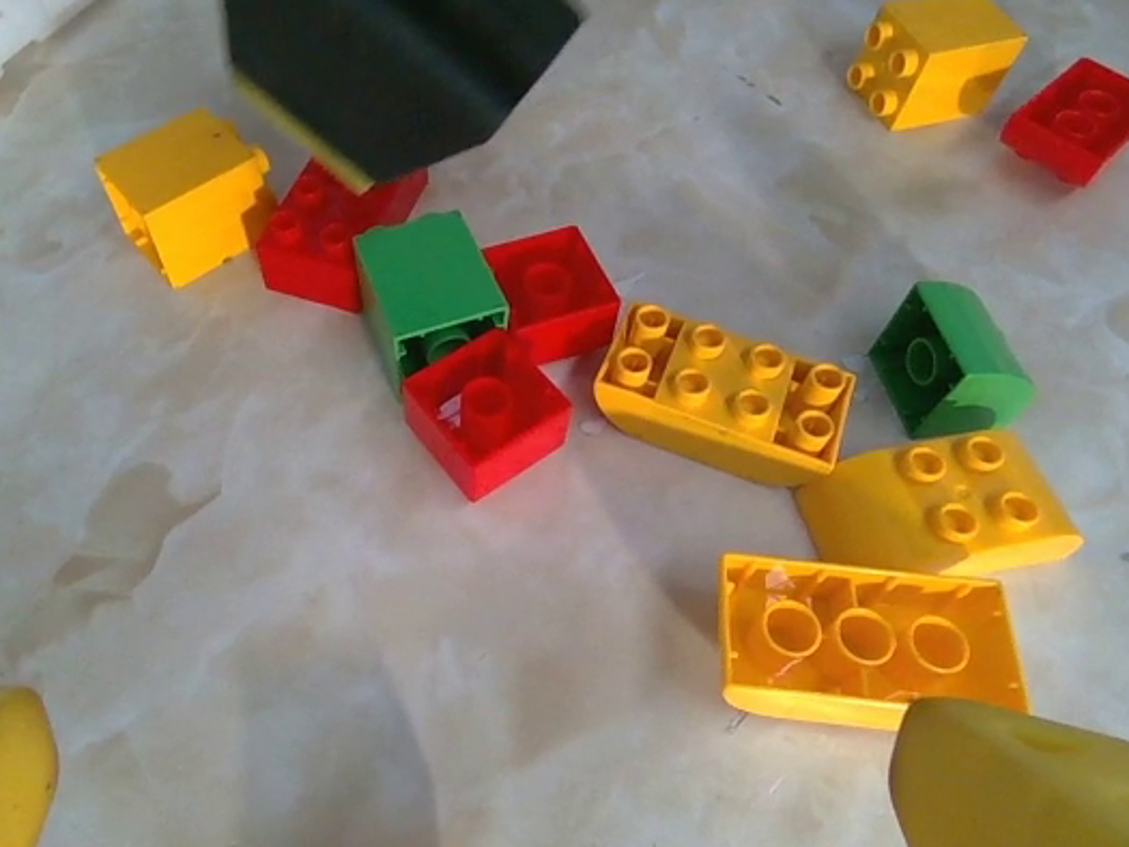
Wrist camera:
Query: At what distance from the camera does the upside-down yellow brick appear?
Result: Around 0.186m.
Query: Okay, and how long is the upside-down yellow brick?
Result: Around 0.064m.
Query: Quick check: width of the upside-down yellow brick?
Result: Around 0.035m.
